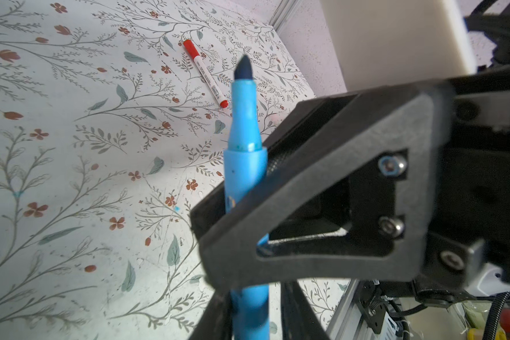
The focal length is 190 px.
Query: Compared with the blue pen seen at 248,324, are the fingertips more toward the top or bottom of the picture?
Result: top
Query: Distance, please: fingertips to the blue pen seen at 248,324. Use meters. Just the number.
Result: 0.020
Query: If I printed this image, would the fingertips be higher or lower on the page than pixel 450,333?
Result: higher
